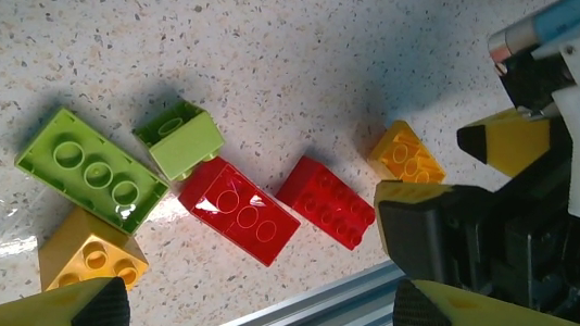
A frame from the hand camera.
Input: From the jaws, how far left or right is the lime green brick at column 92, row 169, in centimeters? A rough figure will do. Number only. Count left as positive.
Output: 8
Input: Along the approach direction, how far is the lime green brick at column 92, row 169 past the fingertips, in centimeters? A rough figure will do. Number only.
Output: 10
